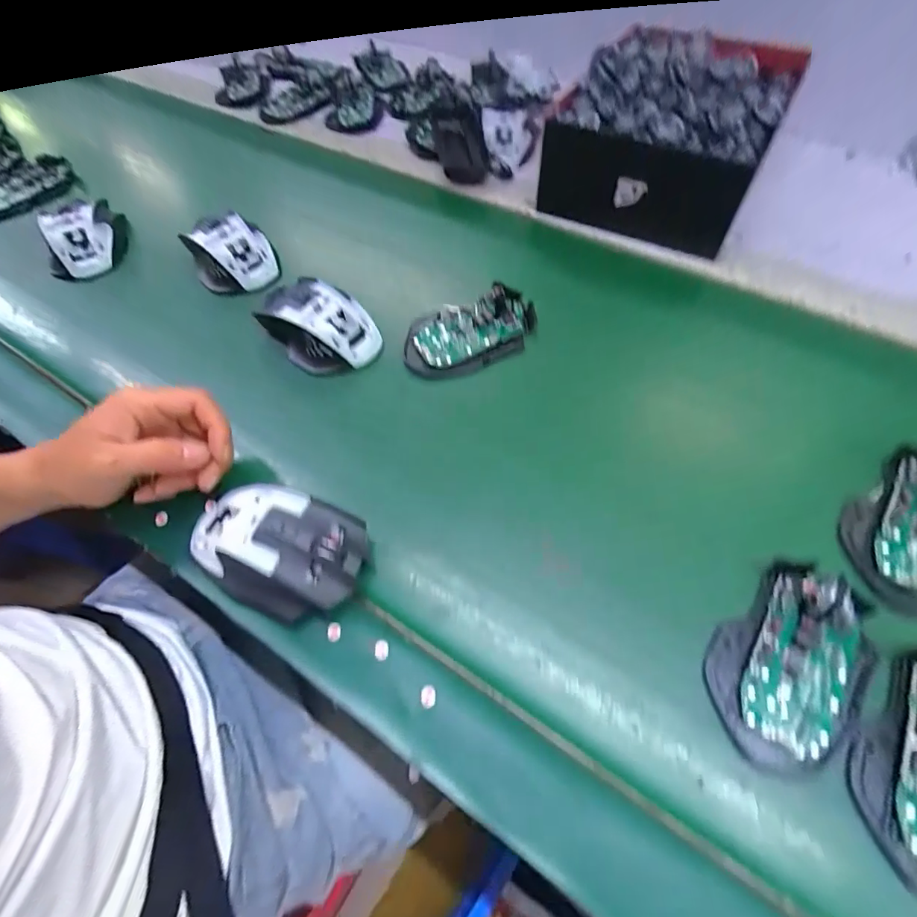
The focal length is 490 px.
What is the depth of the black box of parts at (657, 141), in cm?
49.3
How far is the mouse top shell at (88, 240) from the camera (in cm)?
49.7
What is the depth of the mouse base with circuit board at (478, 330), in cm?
41.4
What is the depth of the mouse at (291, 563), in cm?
30.3
